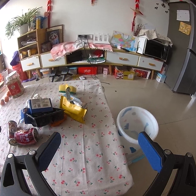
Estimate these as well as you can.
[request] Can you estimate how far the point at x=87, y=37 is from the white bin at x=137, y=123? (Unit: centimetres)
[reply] 128.6
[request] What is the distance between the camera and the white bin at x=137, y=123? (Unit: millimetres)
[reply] 446
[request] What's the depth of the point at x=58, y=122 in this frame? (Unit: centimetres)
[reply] 29.8
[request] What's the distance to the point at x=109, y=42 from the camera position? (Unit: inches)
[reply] 48.0
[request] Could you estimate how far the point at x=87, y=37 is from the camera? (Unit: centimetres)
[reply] 114.8
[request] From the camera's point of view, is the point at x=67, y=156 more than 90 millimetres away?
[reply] Yes
